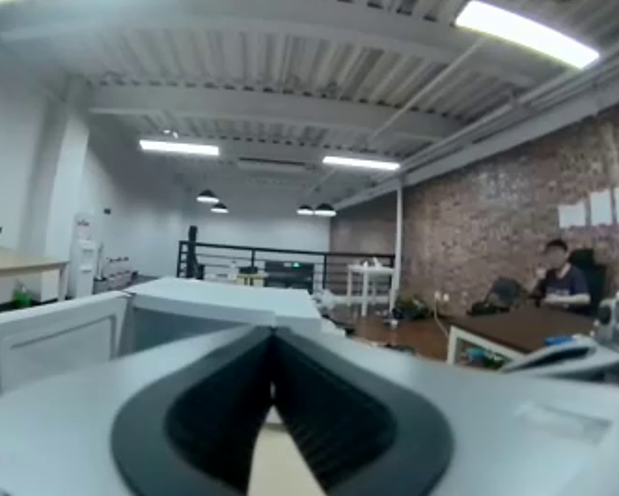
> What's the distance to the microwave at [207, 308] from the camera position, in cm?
Roughly 58.3 cm.
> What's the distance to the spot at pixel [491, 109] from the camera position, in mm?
Roughly 3187 mm.
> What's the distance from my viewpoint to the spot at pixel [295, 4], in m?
Roughly 1.555 m.
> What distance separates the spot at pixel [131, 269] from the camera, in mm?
Roughly 4983 mm.
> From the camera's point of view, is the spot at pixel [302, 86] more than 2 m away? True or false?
True.
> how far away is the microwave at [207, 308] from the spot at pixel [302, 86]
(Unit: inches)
Roughly 121.1 in.
